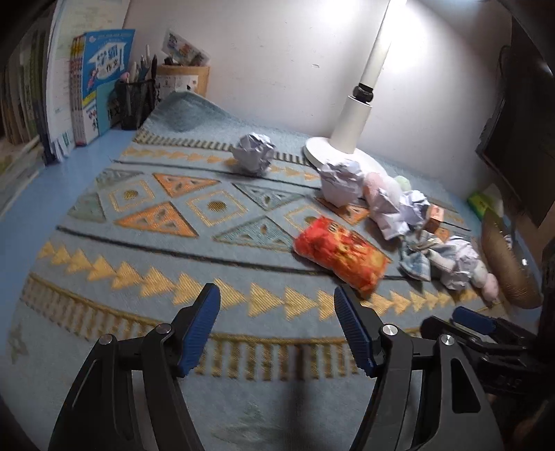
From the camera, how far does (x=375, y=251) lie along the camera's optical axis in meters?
0.176

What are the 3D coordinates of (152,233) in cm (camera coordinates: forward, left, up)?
(16.3, 10.6, -0.2)

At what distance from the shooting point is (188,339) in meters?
0.069

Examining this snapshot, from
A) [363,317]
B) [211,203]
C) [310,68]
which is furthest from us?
[310,68]

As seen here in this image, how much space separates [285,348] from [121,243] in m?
0.154

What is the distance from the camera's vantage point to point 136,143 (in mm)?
255

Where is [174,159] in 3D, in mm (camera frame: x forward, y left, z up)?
(247, 132, 95)

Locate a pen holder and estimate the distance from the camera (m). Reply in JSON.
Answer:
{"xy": [137, 101], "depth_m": 0.267}

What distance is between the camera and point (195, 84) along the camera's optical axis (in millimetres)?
260

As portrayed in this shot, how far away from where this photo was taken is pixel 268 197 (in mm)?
232

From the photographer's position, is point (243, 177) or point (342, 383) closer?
point (342, 383)

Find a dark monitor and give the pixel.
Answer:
(520,103)

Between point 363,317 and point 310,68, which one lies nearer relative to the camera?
point 363,317

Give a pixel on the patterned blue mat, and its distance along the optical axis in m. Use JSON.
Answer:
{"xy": [173, 243], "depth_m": 0.162}

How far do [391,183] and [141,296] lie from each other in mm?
320

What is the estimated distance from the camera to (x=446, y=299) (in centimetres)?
18.4

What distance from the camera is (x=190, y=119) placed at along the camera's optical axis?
29.8 cm

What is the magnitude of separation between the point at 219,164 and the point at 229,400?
0.825ft

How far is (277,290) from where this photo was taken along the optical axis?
156mm

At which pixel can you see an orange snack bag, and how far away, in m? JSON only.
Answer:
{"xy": [342, 256], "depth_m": 0.169}

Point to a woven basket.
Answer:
(506,267)

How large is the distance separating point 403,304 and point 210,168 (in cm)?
26.3
